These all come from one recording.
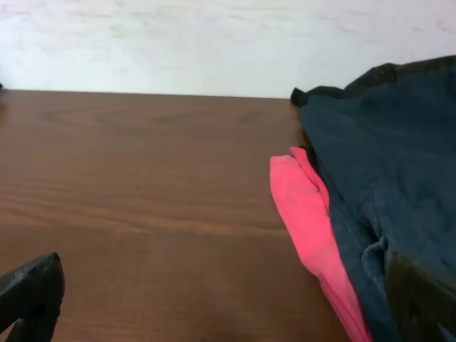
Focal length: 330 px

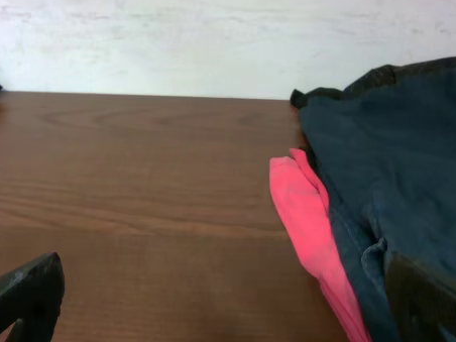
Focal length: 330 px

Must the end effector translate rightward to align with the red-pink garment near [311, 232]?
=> yes
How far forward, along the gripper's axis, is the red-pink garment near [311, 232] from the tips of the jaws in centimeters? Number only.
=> 19.3
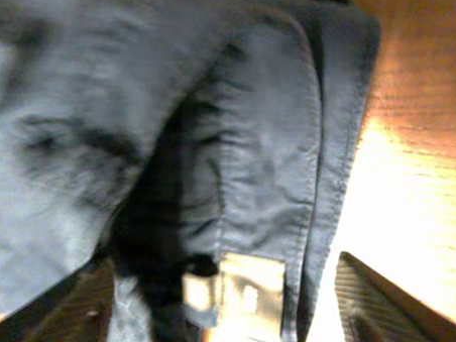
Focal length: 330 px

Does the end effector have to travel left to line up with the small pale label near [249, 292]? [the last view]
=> no
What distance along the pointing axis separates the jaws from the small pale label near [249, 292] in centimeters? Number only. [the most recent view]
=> 4.8
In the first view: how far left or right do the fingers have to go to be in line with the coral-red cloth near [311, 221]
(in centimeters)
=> right by 8.9
